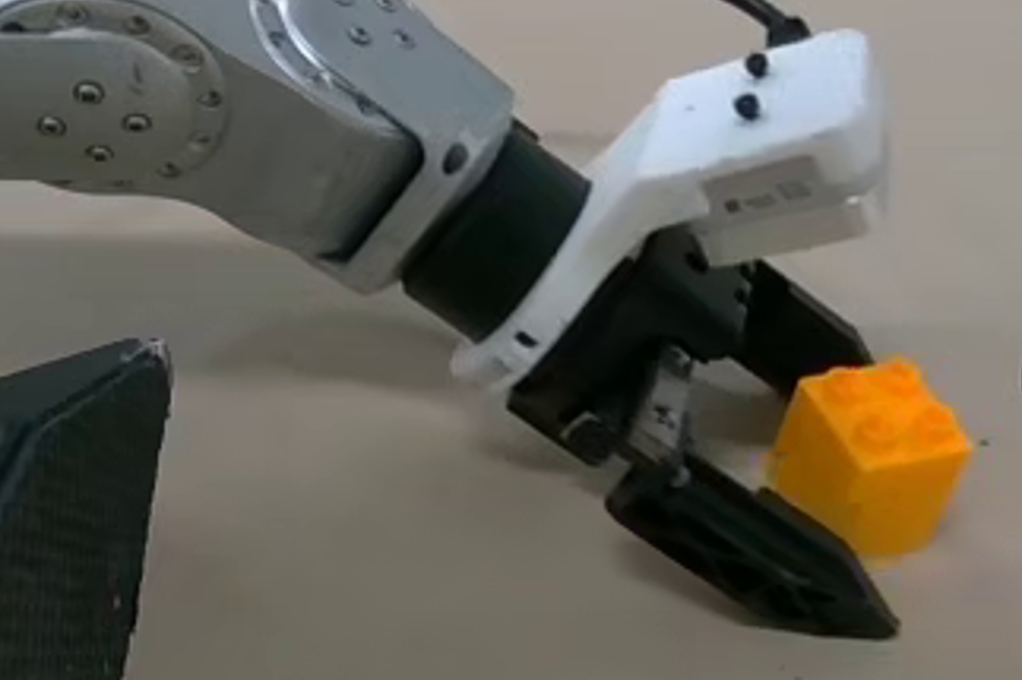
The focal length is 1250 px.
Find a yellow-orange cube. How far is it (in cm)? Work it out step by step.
Position in the image: (871, 453)
Opposite edges: (788, 413), (950, 486)
Span in the image = sqrt((950 - 788)^2 + (486 - 413)^2) = 178 px
Physical span: about 4.0 cm
Distance = focal length * physical span / span in the image = 1250 * 4.0 / 178 = 28.1 cm
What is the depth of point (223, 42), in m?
0.240
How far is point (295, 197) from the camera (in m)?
0.266
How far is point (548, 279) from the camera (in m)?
0.275
